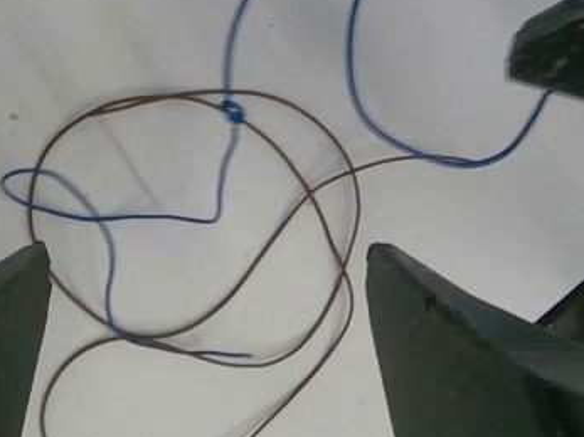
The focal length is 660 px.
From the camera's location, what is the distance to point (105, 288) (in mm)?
295

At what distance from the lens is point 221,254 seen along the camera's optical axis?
0.314 meters

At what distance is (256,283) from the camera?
322mm

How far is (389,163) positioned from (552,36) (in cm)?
17.8

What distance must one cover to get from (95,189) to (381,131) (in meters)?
0.145

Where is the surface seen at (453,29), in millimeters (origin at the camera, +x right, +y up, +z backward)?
(83, 98, -346)

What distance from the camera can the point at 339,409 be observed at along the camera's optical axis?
1.140ft

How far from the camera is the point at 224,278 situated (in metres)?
0.315

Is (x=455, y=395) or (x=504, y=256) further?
(x=504, y=256)

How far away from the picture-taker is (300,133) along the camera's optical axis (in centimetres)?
32.1

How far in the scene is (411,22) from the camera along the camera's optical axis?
0.337 m

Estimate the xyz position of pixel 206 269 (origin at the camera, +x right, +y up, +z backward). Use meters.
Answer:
(-0.041, -0.024, -0.312)

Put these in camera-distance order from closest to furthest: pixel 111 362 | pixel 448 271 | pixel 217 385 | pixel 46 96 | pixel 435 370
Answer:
pixel 435 370 → pixel 46 96 → pixel 111 362 → pixel 217 385 → pixel 448 271

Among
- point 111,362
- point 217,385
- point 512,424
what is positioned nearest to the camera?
point 512,424

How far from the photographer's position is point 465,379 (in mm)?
97

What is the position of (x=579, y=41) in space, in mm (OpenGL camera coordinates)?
(68, 42, -162)

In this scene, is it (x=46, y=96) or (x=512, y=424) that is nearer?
(x=512, y=424)

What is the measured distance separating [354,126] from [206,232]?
0.091 metres

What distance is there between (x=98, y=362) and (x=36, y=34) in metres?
0.150

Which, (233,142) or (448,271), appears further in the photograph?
(448,271)

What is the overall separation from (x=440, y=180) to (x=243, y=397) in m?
0.150

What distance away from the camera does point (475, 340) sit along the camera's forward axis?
0.095 meters

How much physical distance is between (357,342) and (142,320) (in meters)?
0.113
